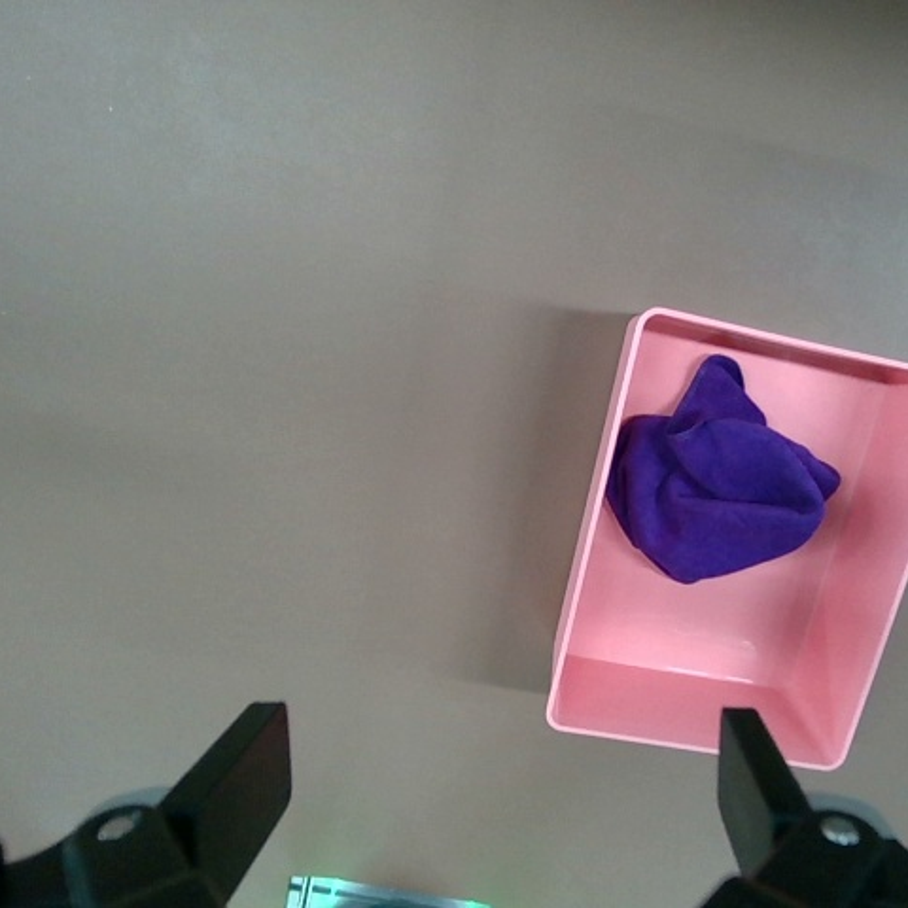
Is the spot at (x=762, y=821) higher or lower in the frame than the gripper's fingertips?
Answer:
Lower.
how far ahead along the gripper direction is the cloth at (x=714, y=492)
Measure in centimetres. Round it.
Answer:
41
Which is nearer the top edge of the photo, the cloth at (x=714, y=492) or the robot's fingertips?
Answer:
The cloth at (x=714, y=492).
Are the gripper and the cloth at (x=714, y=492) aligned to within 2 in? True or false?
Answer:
False.
